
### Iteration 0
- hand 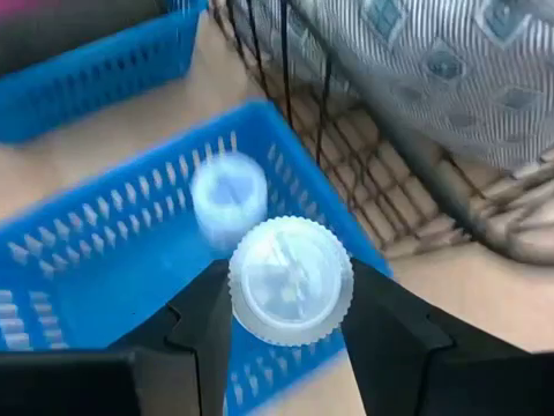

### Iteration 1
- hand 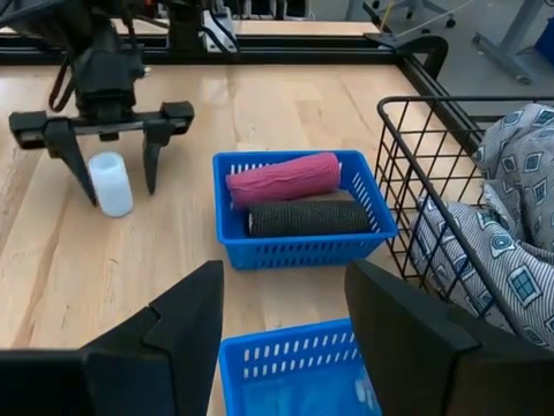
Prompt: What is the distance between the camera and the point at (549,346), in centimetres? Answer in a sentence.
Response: From the viewpoint of this photo, the point at (549,346) is 22.9 cm away.

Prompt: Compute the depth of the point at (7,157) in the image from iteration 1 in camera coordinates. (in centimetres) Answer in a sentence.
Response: The scene depth at the point at (7,157) in the image from iteration 1 is 41.7 cm.

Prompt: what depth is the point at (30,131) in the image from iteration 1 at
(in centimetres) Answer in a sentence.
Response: Along the camera's viewing axis, the point at (30,131) in the image from iteration 1 is 34.2 cm out.

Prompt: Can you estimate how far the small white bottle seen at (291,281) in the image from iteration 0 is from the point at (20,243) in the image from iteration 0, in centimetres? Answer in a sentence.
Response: The vector from the point at (20,243) in the image from iteration 0 to the small white bottle seen at (291,281) in the image from iteration 0 has a length of 13.4 cm.

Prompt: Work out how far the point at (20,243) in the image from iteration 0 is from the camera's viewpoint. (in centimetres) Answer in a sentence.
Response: The estimated depth of the point at (20,243) in the image from iteration 0 from the camera is 15.6 cm.

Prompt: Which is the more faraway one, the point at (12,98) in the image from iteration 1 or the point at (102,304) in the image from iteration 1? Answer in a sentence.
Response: Between the point at (12,98) in the image from iteration 1 and the point at (102,304) in the image from iteration 1, the more distant from the lens is the point at (12,98) in the image from iteration 1.

